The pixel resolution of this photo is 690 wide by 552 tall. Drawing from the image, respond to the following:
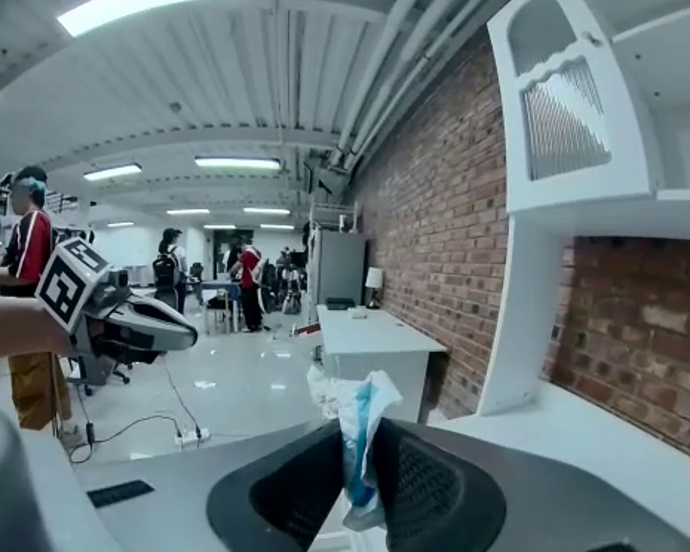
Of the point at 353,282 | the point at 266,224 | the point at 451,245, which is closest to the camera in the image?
the point at 451,245

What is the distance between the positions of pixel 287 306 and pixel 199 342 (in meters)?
2.22

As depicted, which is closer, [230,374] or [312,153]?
[230,374]

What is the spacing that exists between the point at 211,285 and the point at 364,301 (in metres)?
2.30

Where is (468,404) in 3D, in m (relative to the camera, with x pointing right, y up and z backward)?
(0.585, -0.598, -0.860)

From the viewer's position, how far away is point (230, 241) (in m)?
4.56

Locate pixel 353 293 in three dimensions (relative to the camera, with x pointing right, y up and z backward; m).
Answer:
(0.100, -0.193, -2.563)

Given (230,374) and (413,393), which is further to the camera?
(230,374)

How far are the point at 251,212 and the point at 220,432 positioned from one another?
4.16m

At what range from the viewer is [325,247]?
8.094 feet

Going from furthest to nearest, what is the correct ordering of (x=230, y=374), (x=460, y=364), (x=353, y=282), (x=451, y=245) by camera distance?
(x=353, y=282), (x=230, y=374), (x=451, y=245), (x=460, y=364)

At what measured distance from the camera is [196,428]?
1.13 m

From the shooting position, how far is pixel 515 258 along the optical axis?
44.6cm

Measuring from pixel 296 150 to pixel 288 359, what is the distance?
3.06 metres

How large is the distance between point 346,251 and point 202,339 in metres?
2.48

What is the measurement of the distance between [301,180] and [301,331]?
10.646ft

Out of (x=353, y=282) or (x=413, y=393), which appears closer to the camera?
(x=413, y=393)

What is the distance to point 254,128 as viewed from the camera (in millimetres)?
2679

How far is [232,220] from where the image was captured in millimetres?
4458

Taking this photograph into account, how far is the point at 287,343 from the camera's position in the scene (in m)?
3.06

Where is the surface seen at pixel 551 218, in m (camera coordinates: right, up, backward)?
(0.473, 0.152, -0.405)

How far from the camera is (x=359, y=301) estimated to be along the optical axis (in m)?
2.58

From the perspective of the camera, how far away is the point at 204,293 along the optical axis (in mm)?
3130
